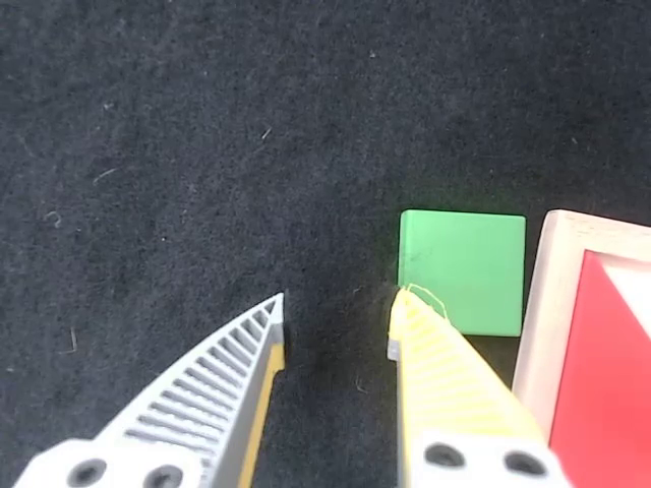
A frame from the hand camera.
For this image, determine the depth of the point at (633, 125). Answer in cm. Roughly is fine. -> I'd estimate 14 cm.
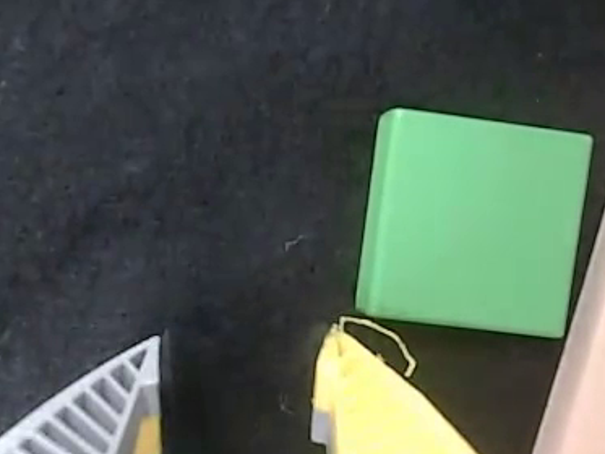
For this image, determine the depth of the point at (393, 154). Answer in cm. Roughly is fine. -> I'd estimate 12 cm.
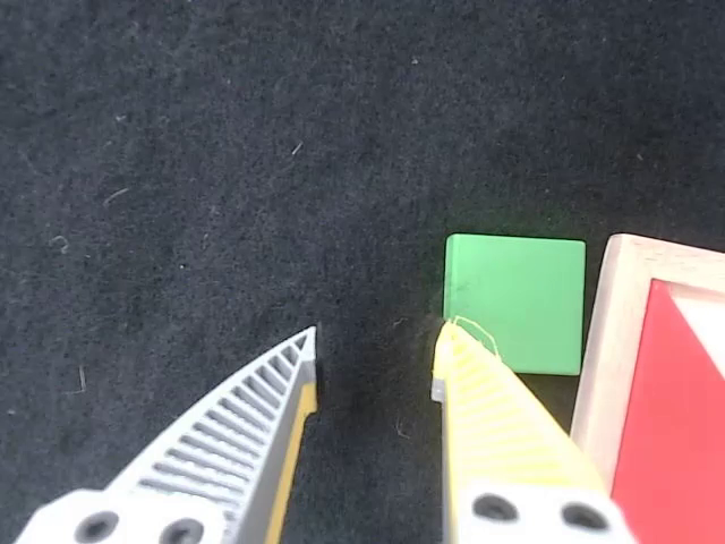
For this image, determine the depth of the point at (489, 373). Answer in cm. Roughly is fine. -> I'd estimate 11 cm.
